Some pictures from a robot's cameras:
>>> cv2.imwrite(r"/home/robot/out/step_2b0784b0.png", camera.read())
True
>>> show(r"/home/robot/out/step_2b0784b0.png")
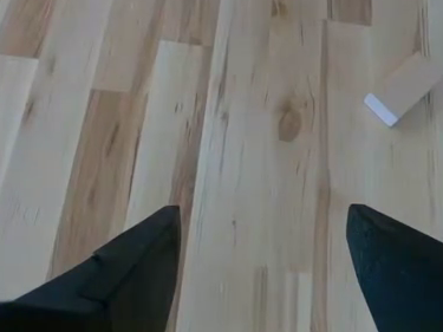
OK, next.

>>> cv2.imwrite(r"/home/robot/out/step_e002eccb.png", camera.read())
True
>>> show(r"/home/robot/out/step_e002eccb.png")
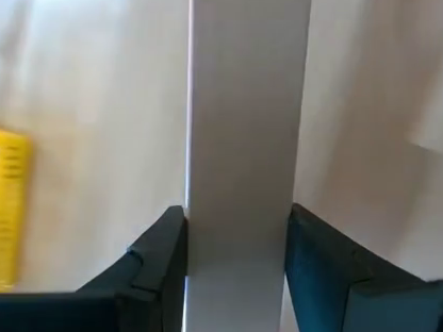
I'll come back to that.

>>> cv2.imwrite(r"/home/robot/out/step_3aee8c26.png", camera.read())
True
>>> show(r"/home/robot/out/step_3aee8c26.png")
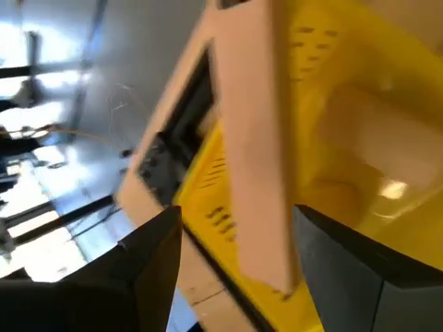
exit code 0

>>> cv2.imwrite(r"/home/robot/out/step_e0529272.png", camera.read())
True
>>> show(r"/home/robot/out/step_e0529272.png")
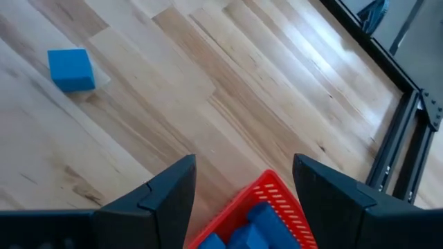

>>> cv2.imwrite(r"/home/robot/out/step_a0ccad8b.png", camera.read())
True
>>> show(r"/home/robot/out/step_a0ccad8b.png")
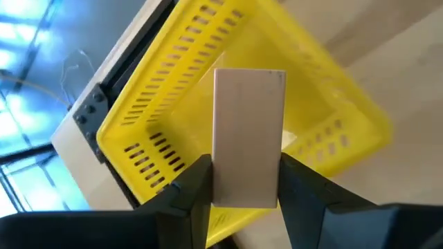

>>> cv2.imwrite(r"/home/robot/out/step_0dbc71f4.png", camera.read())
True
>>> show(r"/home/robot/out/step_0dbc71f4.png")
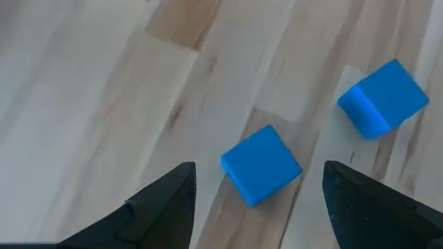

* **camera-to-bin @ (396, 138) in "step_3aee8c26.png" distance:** 5 in
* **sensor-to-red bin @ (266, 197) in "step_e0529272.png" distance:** 10 in
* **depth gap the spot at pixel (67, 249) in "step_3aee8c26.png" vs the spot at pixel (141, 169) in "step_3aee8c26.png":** 102 in
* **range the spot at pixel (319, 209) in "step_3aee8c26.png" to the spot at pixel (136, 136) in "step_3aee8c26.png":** 69 in
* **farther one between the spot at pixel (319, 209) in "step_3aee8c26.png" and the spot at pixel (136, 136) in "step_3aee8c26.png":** the spot at pixel (136, 136) in "step_3aee8c26.png"
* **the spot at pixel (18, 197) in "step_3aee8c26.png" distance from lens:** 118 in
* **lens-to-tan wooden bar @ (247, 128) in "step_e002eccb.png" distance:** 4 in
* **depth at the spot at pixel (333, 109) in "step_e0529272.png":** 14 in
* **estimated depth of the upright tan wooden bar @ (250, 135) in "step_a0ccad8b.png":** 4 in
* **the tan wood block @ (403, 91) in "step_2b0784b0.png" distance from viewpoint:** 12 in
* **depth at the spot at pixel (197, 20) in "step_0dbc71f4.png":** 8 in
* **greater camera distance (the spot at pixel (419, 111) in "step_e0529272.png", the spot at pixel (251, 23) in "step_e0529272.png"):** the spot at pixel (419, 111) in "step_e0529272.png"
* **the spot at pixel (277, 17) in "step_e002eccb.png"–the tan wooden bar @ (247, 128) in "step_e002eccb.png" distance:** 1 in
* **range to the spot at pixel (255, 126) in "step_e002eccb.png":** 4 in
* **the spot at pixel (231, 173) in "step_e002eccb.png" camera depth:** 4 in
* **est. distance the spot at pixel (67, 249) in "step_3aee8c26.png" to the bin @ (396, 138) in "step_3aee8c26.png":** 129 in
